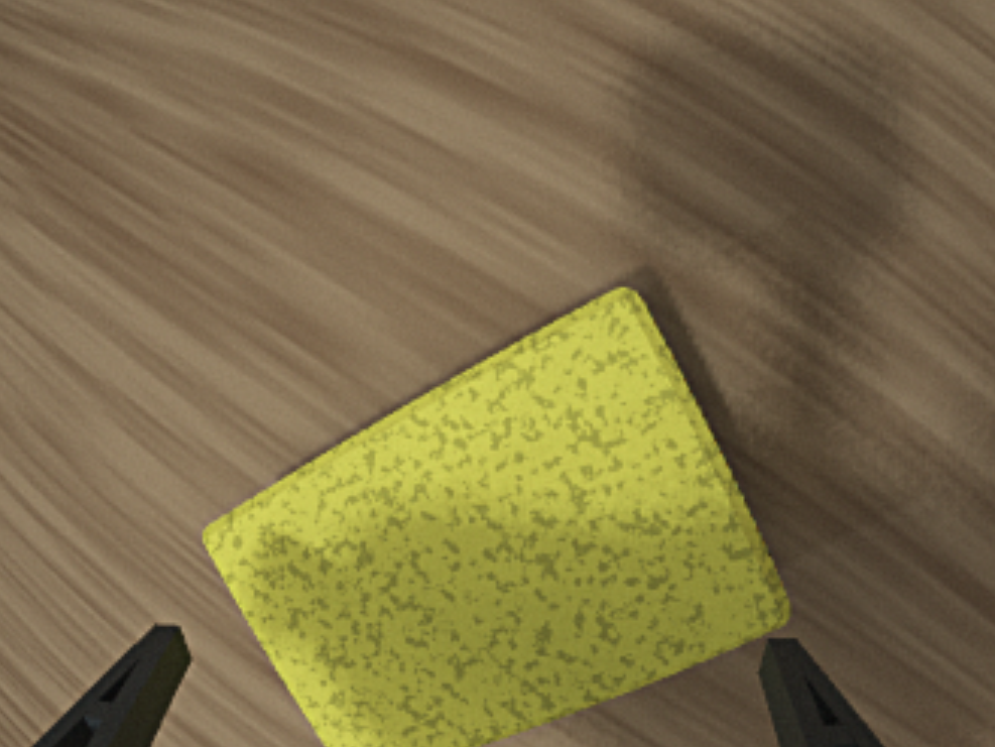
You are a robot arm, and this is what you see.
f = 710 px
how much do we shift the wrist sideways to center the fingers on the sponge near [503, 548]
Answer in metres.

To be in line with the sponge near [503, 548], the fingertips should slide 0.004m right.

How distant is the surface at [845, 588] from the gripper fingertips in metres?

The distance separating the surface at [845, 588] from the fingertips is 0.086m.

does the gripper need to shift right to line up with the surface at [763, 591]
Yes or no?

Yes

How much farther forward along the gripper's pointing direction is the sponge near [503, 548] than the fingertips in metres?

Counting only the direction the gripper points, the sponge near [503, 548] is ahead of the jaw tips by 0.025m.

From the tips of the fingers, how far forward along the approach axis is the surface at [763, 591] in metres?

Ignoring sideways offset, the surface at [763, 591] is ahead of the fingertips along the gripper's pointing direction by 0.016m.

